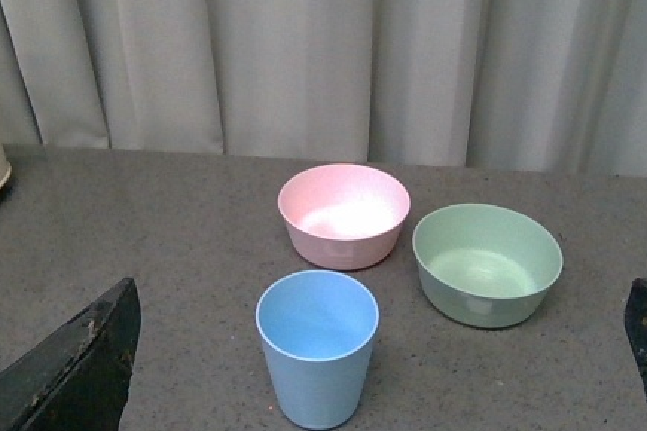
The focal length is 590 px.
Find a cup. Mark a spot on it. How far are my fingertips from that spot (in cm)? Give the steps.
Where the fingertips would meet: at (368, 294), depth ≈ 10.0 cm
Cup: at (316, 317), depth ≈ 41.3 cm
Forward = object depth - fingertip depth = 41.3 - 10.0 = 31.3 cm
Right of the fingertips ≈ -1.2 cm
Down from the fingertips ≈ 8.6 cm
Distance = √(forward² + right² + down²) = √(31.3² + (-1.2)² + 8.6²) = 32.5 cm
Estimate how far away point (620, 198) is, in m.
0.620
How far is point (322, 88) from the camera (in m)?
0.644
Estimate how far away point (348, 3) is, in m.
0.594
